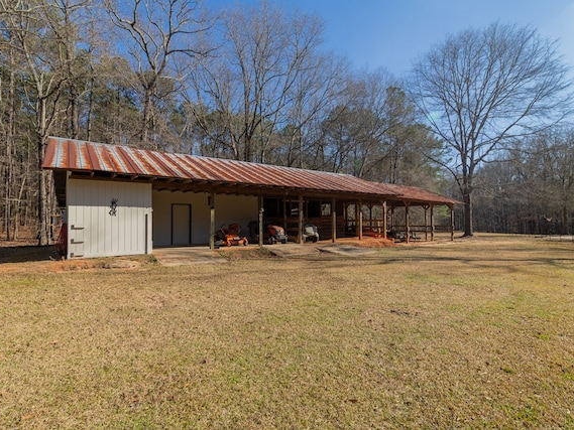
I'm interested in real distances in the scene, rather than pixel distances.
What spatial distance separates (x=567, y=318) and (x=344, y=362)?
3.74 metres

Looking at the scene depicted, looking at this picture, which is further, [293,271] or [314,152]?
[314,152]

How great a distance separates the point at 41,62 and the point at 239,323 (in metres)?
16.6

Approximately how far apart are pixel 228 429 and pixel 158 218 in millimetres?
11904

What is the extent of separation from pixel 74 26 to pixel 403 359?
53.2ft

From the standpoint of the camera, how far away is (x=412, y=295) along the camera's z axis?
221 inches

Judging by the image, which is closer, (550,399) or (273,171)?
(550,399)

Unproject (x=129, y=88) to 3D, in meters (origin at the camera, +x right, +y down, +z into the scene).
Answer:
(-11.20, -9.03, 21.20)

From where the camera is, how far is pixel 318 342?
134 inches

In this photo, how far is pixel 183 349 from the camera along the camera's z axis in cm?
314

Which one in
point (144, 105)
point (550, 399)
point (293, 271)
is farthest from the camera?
point (144, 105)

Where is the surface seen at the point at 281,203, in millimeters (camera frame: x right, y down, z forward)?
(-292, -586, 16048)

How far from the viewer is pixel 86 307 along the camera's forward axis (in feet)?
14.6

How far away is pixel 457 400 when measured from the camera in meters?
2.39

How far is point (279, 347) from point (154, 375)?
1.25m

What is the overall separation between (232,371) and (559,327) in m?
4.26

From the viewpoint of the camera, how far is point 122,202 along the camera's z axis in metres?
8.99

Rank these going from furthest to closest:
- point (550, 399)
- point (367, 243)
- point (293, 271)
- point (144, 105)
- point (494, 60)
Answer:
1. point (494, 60)
2. point (144, 105)
3. point (367, 243)
4. point (293, 271)
5. point (550, 399)

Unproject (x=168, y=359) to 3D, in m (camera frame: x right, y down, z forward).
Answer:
(-1.16, 1.41, 2.93)

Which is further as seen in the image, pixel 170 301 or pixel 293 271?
pixel 293 271

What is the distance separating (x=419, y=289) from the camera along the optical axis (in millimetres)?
6104

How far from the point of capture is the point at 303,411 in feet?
7.20

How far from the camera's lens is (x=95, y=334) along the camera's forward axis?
3459 mm
